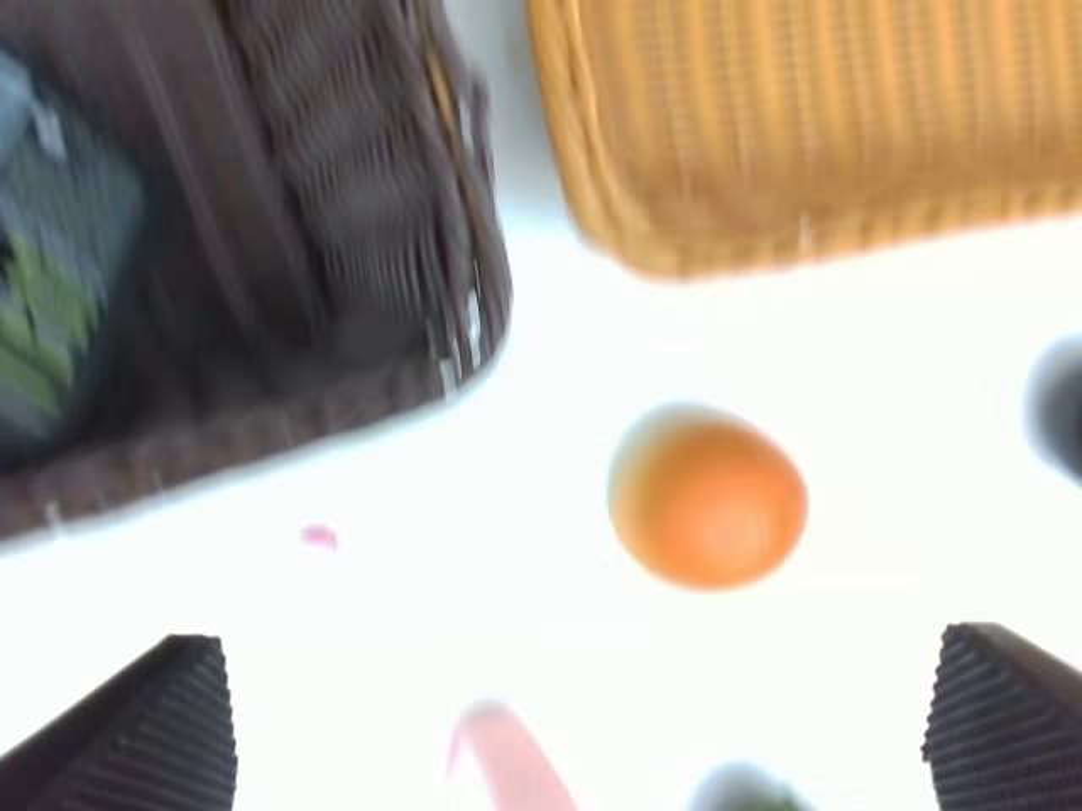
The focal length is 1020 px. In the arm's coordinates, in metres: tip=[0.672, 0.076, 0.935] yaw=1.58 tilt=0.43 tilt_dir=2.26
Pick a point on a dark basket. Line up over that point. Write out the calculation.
Dark basket: pixel (325, 294)
Going straight down, the gripper lands at: (324, 420)
Gap right in the image ≈ 0.001 m
Gap up in the image ≈ 0.040 m
Image right, in the arm's axes = (cos(yaw), sin(yaw)) = (cos(1.58), sin(1.58)) = (-0.009, 1.000)
Image up, in the arm's axes = (-sin(yaw), cos(yaw)) = (-1.000, -0.009)
Move = gap right * image right + gap up * image up = 0.001 * (-0.009, 1.000) + 0.040 * (-1.000, -0.009) = (-0.040, 0.001) m
Goal = tip + move = (0.672, 0.076) + (-0.040, 0.001) = (0.632, 0.077) m
Distance to move = sqrt((-0.040)^2 + 0.001^2) = 0.040 m
Lined up to begin with (within 0.02 m)? 0.040 >= 0.02, so no
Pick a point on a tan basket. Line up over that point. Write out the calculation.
Tan basket: pixel (734, 134)
Going straight down, the gripper lands at: (324, 420)
Gap right in the image ≈ 0.143 m
Gap up in the image ≈ 0.093 m
Image right, in the arm's axes = (cos(yaw), sin(yaw)) = (cos(1.58), sin(1.58)) = (-0.009, 1.000)
Image up, in the arm's axes = (-sin(yaw), cos(yaw)) = (-1.000, -0.009)
Move = gap right * image right + gap up * image up = 0.143 * (-0.009, 1.000) + 0.093 * (-1.000, -0.009) = (-0.094, 0.142) m
Goal = tip + move = (0.672, 0.076) + (-0.094, 0.142) = (0.578, 0.218) m
Distance to move = sqrt((-0.094)^2 + 0.142^2) = 0.170 m
Lined up to begin with (within 0.02 m)? 0.170 >= 0.02, so no
